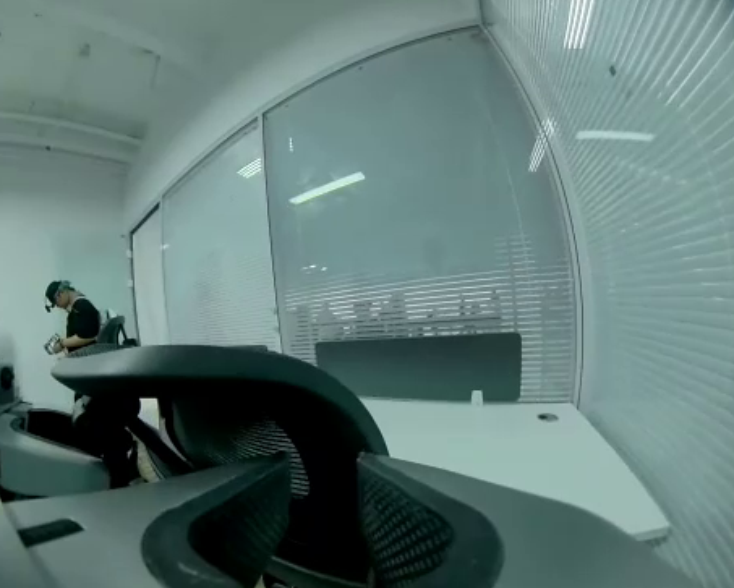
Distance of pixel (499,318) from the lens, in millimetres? ~834 millimetres.
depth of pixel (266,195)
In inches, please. ~48.2 inches.
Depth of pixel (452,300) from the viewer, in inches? ~35.1 inches.
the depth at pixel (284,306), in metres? ~1.161 metres.
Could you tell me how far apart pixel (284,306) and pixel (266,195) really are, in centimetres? ~62.1 centimetres.
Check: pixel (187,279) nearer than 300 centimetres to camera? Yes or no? Yes.
